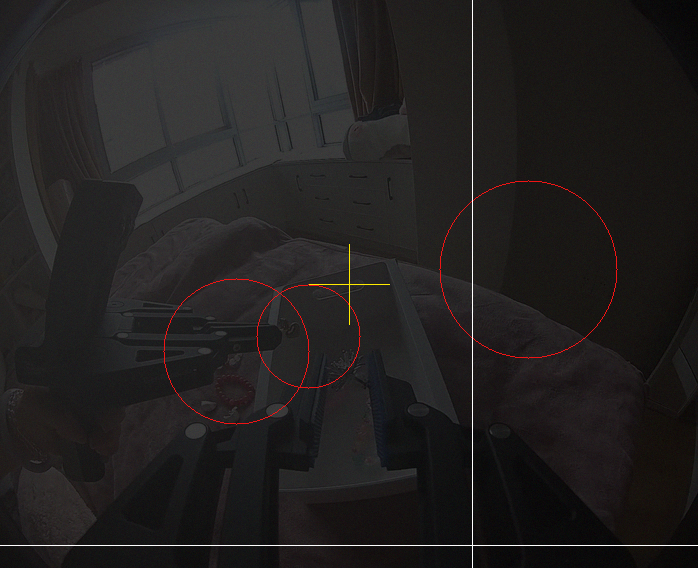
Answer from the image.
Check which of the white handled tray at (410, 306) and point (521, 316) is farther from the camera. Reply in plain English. point (521, 316)
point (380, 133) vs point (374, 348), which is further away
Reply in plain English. Point (380, 133) is further.
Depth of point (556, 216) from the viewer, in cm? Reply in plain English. The depth is 65.7 cm.
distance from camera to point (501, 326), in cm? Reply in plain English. 36.0 cm, roughly.
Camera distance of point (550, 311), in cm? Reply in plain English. Maybe 85.8 cm.
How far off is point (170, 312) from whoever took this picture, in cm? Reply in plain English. Maybe 16.5 cm.
